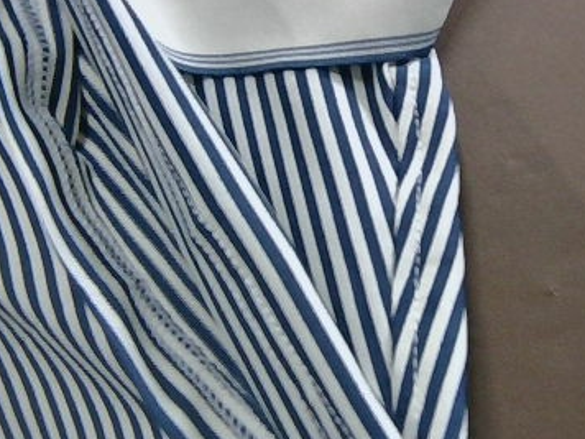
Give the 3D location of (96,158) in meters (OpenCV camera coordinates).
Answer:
(-0.056, -0.018, 0.227)

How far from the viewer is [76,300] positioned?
0.222 meters

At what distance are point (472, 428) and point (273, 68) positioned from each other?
0.110 meters

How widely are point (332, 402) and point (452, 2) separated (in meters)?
0.108

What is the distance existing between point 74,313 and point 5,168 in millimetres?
49

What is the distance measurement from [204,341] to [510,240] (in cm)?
8.5

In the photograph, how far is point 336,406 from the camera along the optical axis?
18.3 cm

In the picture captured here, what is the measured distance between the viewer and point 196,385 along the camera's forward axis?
0.204m

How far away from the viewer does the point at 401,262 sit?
0.637 feet

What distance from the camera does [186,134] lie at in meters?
0.198

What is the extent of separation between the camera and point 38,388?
9.20 inches

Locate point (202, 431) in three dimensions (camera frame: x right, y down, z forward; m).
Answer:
(-0.023, 0.054, 0.199)

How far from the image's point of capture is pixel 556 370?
0.629 ft

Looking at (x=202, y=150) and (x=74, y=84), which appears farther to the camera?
(x=74, y=84)

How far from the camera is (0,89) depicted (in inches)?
8.96

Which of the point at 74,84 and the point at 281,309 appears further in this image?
the point at 74,84

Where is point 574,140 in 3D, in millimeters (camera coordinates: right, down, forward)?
(74, -21, 192)

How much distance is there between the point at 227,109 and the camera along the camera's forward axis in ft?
0.689

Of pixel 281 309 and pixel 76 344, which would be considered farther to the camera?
pixel 76 344

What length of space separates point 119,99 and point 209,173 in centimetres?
3.8
